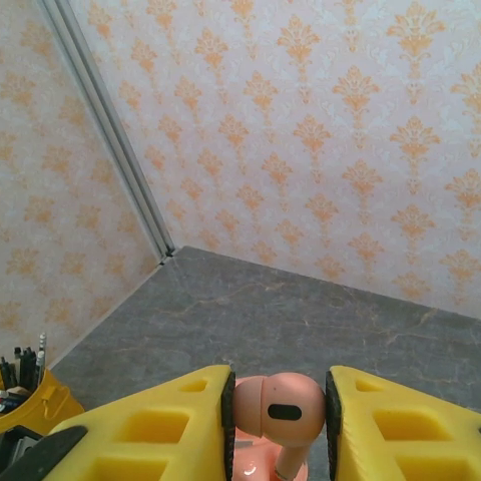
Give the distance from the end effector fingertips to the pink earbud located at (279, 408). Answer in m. The fingertips are 0.007 meters from the pink earbud located at (279, 408).
